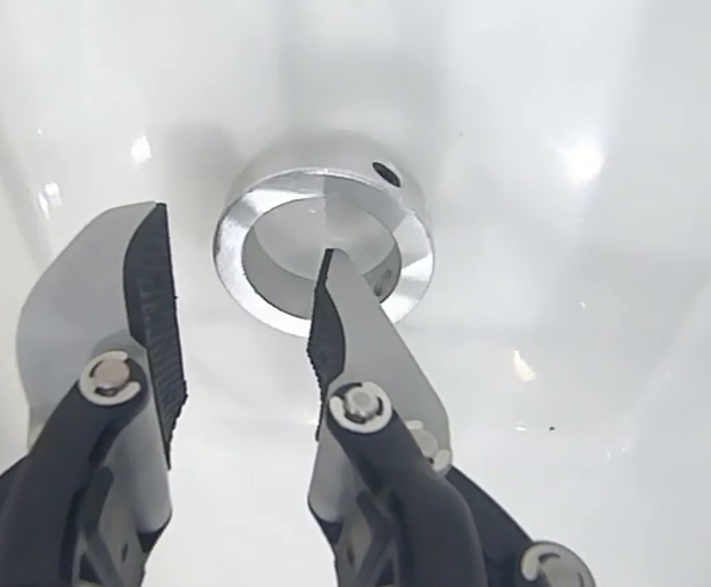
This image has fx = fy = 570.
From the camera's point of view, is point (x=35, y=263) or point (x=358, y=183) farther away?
Point (x=35, y=263)
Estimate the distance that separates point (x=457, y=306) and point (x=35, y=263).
About 5 in
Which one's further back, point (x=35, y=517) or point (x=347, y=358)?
Point (x=347, y=358)
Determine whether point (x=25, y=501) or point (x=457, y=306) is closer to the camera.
Point (x=25, y=501)
